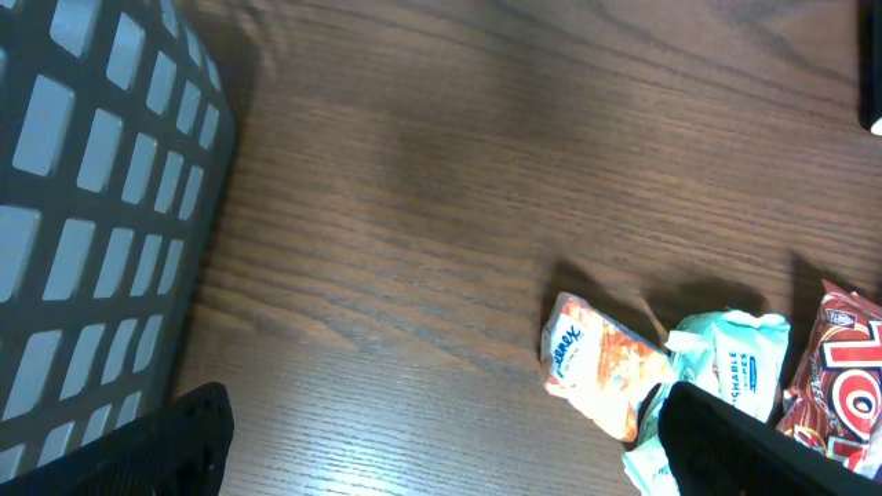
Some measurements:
**Question:** Please estimate the fingertips' distance from the snack at (604, 367). (in cm) Digits only.
**Answer:** 14.9

